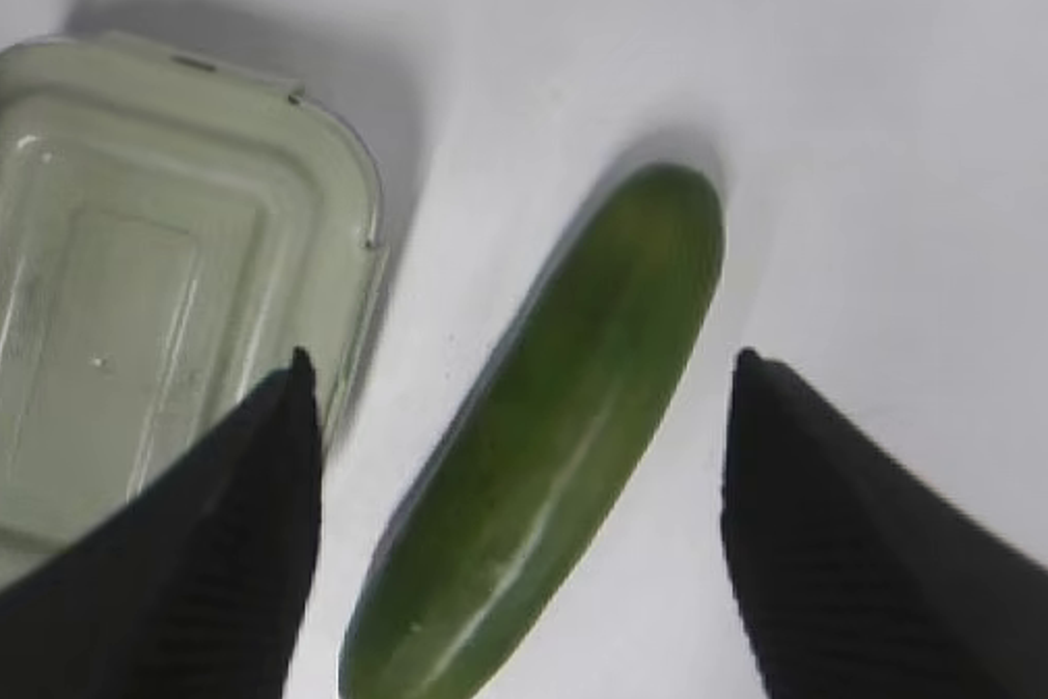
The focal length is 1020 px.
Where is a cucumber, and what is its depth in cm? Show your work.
Position in the image: (548, 444)
Edges: (467, 396), (620, 488)
Span in pixels = √((620 − 467)² + (488 − 396)²) = 179 px
Real span ≈ 5.0 cm
Depth = focal length × real span / span in pixels = 1020 × 5.0 / 179 = 28.5 cm
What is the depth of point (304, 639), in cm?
30.8
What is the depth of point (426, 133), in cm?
29.4
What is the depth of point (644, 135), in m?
0.293
